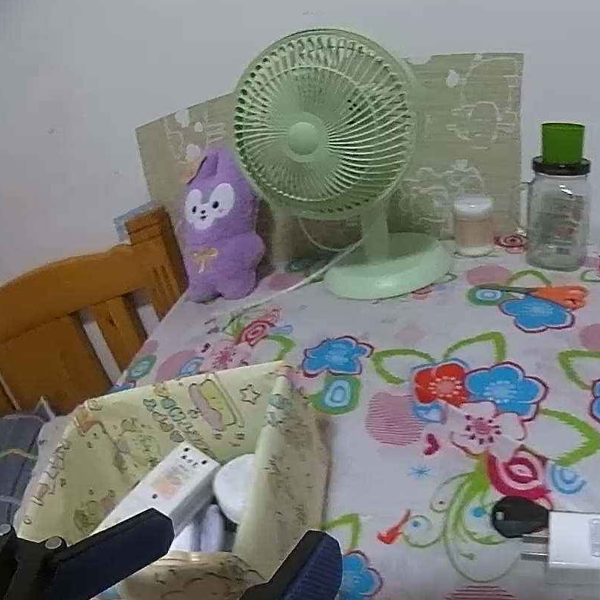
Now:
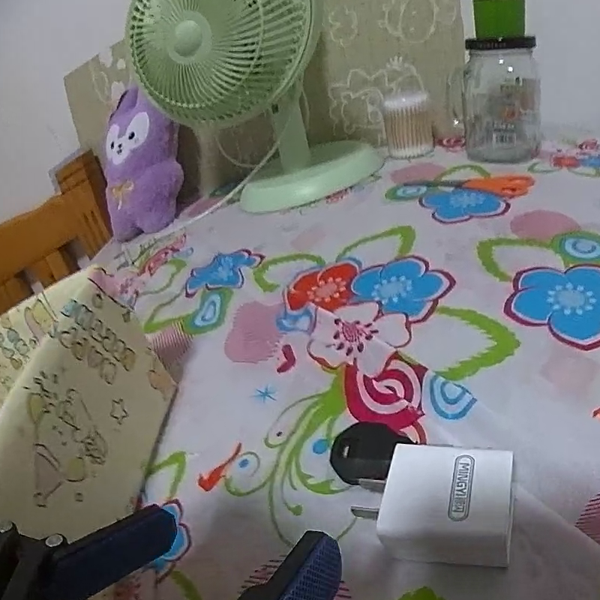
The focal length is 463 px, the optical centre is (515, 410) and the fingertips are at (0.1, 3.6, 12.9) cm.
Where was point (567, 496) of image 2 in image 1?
out of view
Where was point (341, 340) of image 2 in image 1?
[473, 432]
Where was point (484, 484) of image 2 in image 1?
out of view
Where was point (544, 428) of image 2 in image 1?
out of view
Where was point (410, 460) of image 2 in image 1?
[560, 522]
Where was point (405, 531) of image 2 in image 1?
[564, 566]
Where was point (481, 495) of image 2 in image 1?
out of view
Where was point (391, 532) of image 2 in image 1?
[557, 567]
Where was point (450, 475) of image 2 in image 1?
[587, 531]
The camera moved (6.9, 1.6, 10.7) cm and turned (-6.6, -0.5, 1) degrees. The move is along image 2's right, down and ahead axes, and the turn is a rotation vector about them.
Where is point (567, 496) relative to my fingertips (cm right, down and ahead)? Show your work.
In image 1: out of view, so can't triangulate
Depth ≈ 18.1 cm
Right of the camera = (x - centre x) * depth / focal length = (567 - 515) * 18.1 / 463 = 2.0 cm
Down from the camera = (y - centre y) * depth / focal length = (496 - 410) * 18.1 / 463 = 3.4 cm
From the fingertips = (right, down, depth) - fingertips = (2.0, 3.4, 18.1) - (0.1, 3.6, 12.9) = (1.9, -0.2, 5.2) cm
Is that point where the fingertips would close? no
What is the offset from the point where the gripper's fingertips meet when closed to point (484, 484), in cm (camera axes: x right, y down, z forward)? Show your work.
In image 1: out of view, so can't triangulate
Depth ≈ 15.8 cm
Right of the camera = (x - centre x) * depth / focal length = (484 - 515) * 15.8 / 463 = -1.1 cm
Down from the camera = (y - centre y) * depth / focal length = (484 - 410) * 15.8 / 463 = 2.5 cm
From the fingertips = (right, down, depth) - fingertips = (-1.1, 2.5, 15.8) - (0.1, 3.6, 12.9) = (-1.2, -1.1, 2.9) cm
Is that point where the fingertips would close? no
